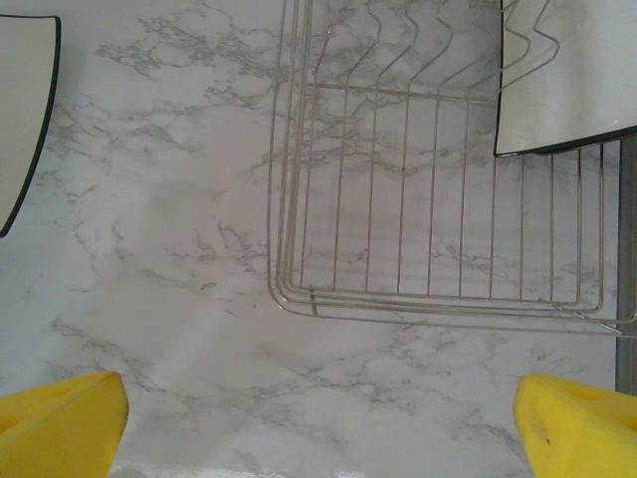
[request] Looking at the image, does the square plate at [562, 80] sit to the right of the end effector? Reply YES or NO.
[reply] YES
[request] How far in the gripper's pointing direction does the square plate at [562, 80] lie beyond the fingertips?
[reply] 0.272 m
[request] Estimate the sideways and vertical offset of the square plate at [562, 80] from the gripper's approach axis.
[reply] 0.194 m right, then 0.060 m up
